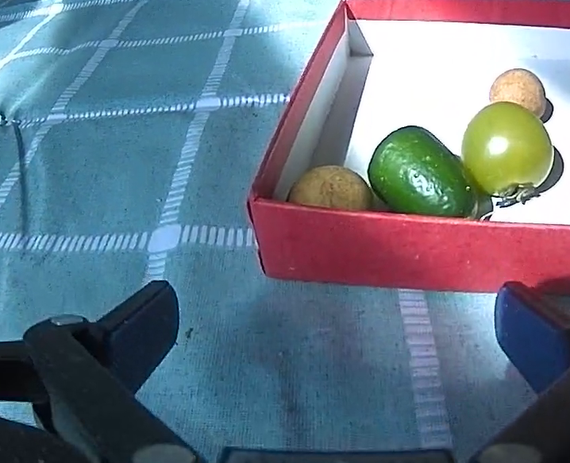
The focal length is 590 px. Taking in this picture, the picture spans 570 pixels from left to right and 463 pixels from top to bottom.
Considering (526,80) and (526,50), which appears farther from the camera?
(526,50)

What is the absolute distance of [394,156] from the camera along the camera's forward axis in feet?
0.644

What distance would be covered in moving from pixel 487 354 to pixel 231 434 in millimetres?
77

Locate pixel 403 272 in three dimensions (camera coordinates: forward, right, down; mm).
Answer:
(182, 37, 13)

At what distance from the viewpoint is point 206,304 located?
0.196 metres

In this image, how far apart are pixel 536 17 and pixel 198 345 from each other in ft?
0.813

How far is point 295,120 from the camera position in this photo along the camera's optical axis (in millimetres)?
227

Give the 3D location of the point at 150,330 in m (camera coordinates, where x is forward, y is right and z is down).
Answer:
(0.129, -0.030, 0.022)

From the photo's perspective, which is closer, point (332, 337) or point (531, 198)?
point (332, 337)

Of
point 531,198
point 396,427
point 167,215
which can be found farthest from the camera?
point 167,215

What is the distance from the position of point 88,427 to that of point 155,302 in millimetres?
61

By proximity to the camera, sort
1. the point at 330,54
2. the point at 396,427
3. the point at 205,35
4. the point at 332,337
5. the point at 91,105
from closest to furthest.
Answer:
1. the point at 396,427
2. the point at 332,337
3. the point at 330,54
4. the point at 91,105
5. the point at 205,35

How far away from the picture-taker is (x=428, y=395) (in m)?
0.158

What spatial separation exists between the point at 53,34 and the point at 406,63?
0.284 meters

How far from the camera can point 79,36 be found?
41.5cm

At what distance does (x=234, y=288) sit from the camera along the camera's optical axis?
0.200 m

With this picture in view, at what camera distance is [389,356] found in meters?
0.171

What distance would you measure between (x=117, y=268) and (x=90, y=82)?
0.579ft

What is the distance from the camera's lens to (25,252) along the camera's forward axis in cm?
22.5

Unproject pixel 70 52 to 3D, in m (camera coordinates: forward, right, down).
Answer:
(0.389, -0.156, -0.122)

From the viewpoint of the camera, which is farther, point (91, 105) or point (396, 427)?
point (91, 105)

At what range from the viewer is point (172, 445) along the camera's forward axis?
0.228 ft

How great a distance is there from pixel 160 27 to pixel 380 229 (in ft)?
0.998
